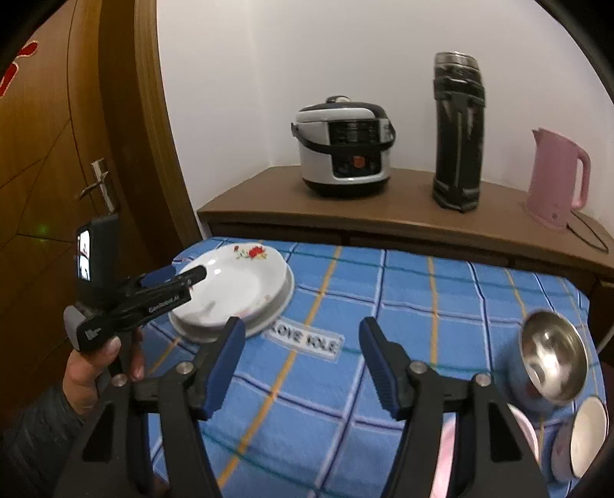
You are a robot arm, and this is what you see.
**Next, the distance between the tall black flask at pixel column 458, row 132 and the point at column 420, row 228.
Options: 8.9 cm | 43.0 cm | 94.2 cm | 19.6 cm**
19.6 cm

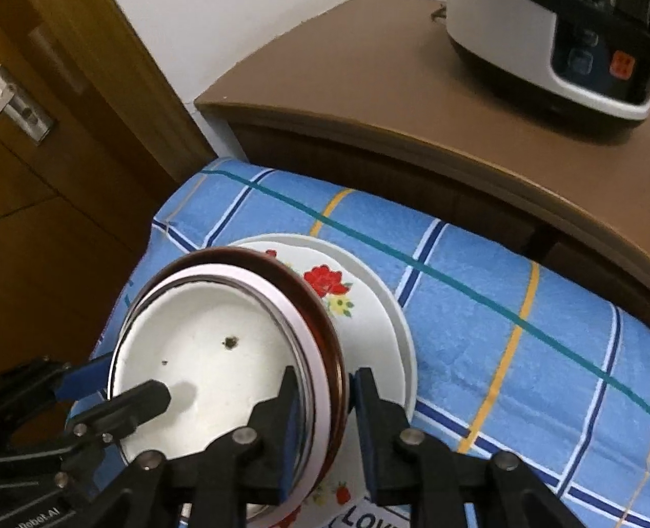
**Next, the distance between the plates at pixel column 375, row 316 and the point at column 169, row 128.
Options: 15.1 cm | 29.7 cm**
29.7 cm

